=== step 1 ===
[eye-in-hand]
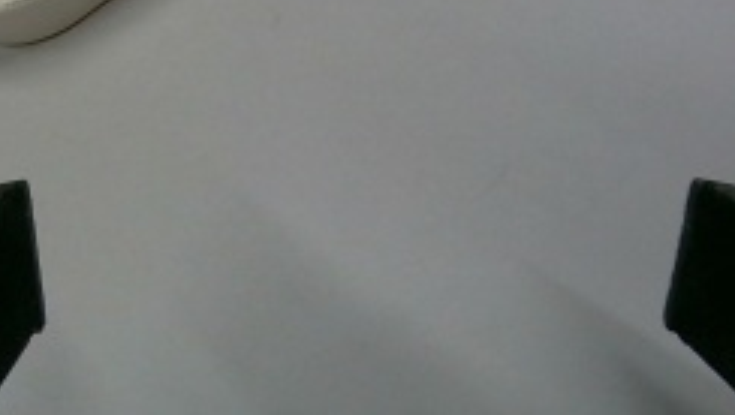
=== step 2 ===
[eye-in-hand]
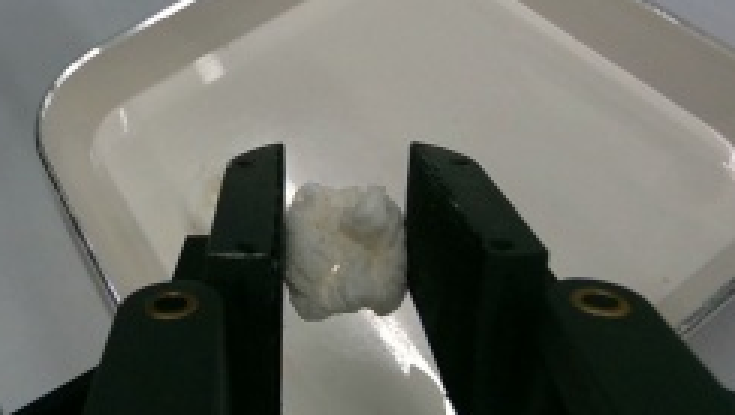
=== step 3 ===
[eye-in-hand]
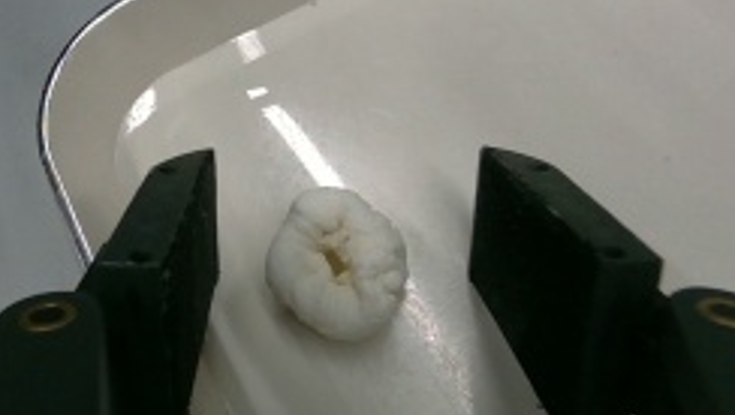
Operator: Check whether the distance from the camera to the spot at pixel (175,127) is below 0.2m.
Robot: yes
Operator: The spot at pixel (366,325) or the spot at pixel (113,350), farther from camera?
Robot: the spot at pixel (366,325)
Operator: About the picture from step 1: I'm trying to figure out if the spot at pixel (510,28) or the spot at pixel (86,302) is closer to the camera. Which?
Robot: the spot at pixel (86,302)
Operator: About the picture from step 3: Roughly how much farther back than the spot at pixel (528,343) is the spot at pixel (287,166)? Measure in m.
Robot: 0.040m
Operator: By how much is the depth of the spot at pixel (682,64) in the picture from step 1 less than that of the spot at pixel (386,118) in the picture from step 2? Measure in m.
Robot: 0.029m
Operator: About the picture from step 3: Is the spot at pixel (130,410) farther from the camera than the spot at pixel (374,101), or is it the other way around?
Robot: the spot at pixel (374,101)
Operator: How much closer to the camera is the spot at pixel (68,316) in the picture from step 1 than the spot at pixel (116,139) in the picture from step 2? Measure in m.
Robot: 0.052m
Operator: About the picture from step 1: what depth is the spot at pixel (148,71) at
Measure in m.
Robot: 0.170m
